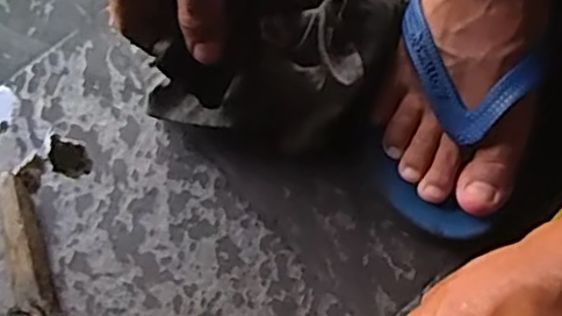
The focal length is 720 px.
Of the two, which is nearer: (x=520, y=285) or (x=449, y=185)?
(x=520, y=285)

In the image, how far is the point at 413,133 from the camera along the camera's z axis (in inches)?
17.22

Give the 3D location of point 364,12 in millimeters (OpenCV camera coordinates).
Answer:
(51, -89, 437)

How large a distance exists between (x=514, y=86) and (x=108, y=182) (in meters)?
0.263

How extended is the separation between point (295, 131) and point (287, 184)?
0.115ft

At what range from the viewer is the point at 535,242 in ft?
1.068

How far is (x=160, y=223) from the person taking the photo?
466 millimetres

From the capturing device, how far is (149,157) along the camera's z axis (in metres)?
0.483

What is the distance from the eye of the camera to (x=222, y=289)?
0.446 m

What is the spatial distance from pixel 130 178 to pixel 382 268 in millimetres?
173

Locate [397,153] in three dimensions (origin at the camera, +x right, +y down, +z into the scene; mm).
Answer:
(72, -3, 439)

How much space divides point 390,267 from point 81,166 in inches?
8.32

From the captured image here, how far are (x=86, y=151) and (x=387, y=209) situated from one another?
201 mm

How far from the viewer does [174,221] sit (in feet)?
1.527

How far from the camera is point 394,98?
0.450m

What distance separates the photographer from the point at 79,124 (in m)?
0.497

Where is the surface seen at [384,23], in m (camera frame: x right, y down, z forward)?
(0.065, -0.083, 0.441)

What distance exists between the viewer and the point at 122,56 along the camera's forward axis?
1.689 feet

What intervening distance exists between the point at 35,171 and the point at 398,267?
0.244 m

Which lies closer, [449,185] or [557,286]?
[557,286]
